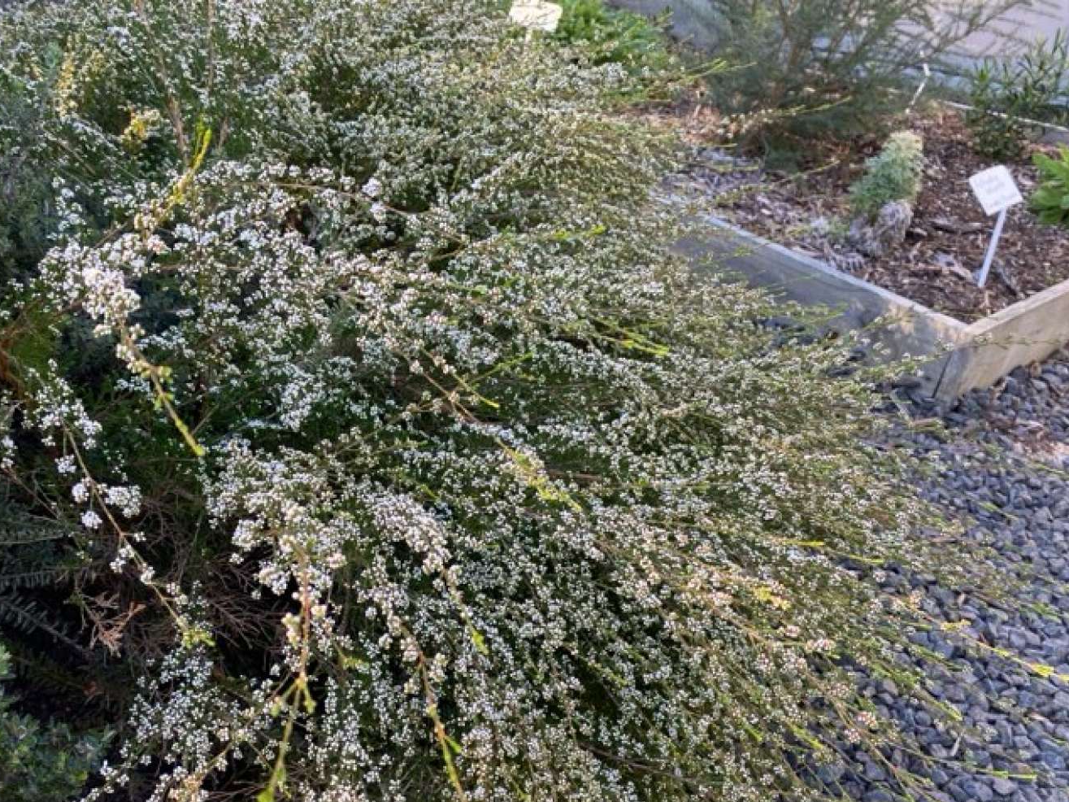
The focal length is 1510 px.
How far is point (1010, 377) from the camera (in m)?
3.076
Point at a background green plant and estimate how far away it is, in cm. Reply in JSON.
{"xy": [1027, 95], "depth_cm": 379.4}
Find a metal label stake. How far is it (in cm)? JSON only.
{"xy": [994, 202], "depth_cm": 298.7}
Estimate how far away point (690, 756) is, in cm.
195.7
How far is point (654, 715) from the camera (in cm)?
199.7
